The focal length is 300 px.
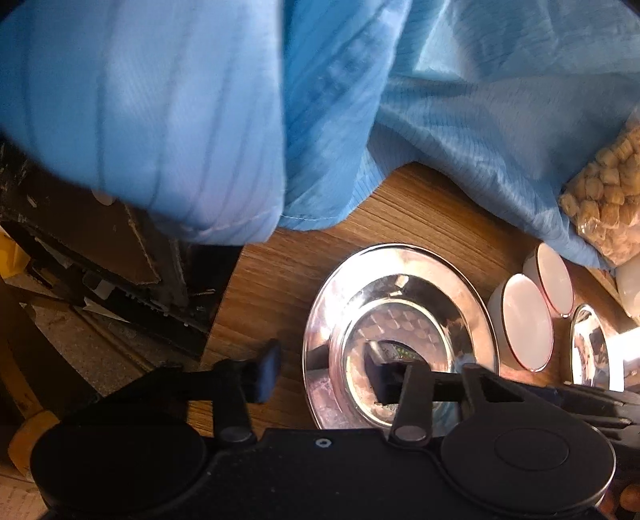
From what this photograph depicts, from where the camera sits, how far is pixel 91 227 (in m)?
0.19

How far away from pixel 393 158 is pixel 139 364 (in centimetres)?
79.8

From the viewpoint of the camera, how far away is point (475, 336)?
0.19 meters

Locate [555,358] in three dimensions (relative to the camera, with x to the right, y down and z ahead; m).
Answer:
(0.274, 0.098, 0.262)

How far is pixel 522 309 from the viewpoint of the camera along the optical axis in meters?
0.22

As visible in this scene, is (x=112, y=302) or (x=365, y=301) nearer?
(x=365, y=301)

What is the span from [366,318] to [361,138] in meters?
0.11

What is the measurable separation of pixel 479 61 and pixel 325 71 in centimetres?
18.4

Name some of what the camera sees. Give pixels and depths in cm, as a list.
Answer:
- steel plate [400, 320]: 19.0 cm

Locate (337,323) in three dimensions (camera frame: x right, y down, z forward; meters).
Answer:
(0.009, 0.027, 0.168)

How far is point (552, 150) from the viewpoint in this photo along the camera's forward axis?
236mm

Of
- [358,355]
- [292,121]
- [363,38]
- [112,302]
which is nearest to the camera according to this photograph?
[363,38]

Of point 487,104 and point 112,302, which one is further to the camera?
point 112,302

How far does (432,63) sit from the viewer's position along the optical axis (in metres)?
0.16

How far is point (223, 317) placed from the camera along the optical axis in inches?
6.64

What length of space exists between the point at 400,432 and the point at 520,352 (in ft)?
0.65

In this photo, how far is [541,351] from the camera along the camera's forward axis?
0.21 meters

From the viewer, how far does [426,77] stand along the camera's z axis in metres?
0.17
